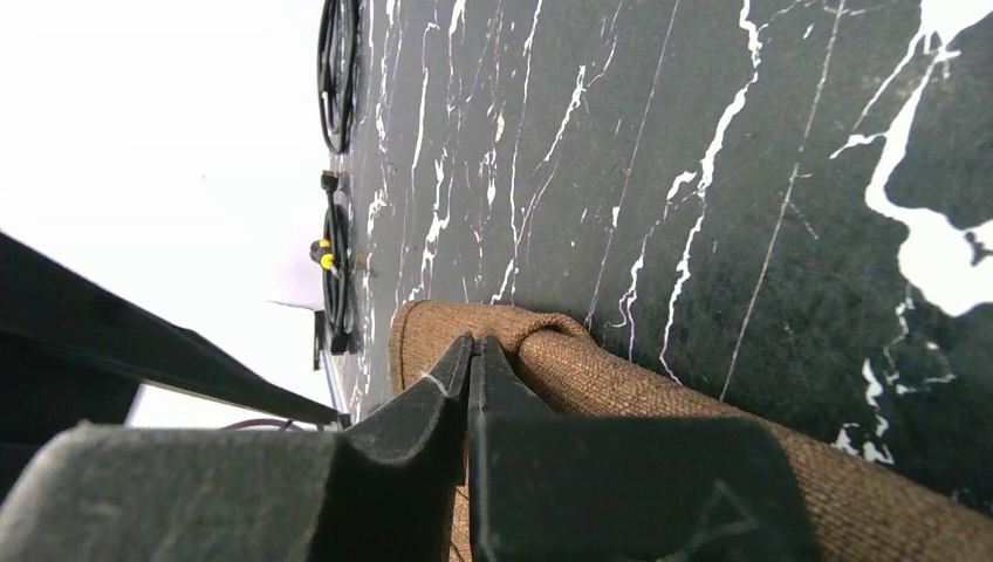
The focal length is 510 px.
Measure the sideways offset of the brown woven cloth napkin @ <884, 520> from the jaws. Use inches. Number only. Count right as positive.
2.1

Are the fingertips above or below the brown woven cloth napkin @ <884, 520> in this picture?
above

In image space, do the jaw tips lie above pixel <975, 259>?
no

